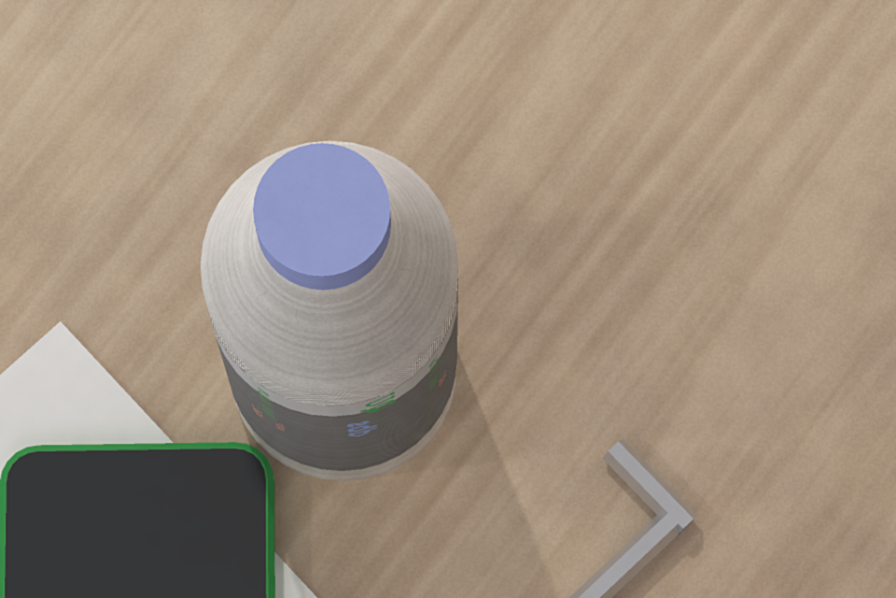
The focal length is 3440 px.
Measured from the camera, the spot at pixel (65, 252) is 92 centimetres away.
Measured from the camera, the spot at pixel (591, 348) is 91 centimetres away.
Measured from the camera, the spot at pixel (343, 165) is 75 centimetres away.
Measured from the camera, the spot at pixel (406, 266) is 78 centimetres away.
